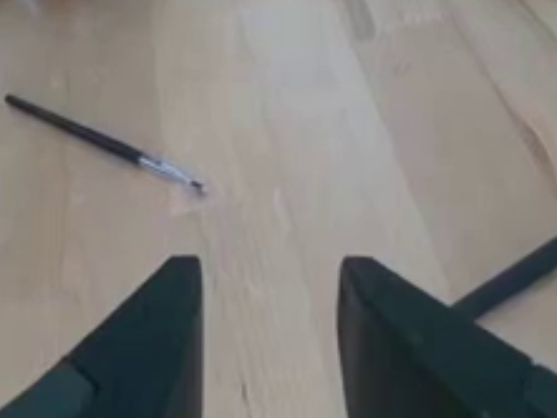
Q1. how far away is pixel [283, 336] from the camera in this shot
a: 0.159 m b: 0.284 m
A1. b

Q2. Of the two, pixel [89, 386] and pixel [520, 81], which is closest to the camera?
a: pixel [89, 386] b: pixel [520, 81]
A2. a

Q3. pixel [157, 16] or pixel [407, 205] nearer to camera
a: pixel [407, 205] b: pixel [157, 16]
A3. a

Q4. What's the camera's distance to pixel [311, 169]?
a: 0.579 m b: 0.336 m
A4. b

